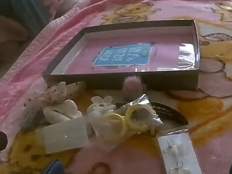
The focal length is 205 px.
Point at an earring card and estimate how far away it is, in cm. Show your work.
Position in the image: (181, 158)
Edge pixels: (162, 161), (194, 151)
Span in pixels = sqrt((194 - 162)^2 + (161 - 151)^2) = 34 px
Real span ≈ 4.0 cm
Distance from the camera = focal length * real span / span in pixels = 205 * 4.0 / 34 = 24.1 cm
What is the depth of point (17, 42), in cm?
63.0
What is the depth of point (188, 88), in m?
0.338
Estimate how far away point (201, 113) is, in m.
0.297
